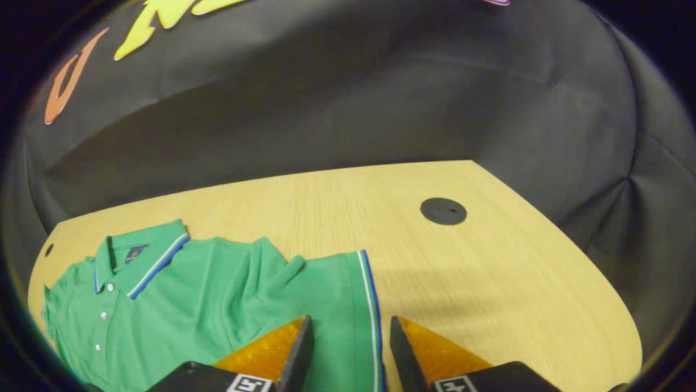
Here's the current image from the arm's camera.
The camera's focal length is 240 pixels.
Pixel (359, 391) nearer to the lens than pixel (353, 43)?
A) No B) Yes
B
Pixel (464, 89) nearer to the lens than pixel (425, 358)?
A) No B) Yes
A
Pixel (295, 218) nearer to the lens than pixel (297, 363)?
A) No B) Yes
A
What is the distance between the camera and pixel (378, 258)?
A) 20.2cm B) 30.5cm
A
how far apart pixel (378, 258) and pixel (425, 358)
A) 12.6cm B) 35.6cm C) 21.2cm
A
